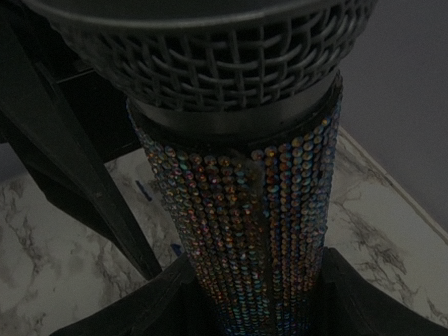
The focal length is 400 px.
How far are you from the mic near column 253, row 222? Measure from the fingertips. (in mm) ~71 mm.
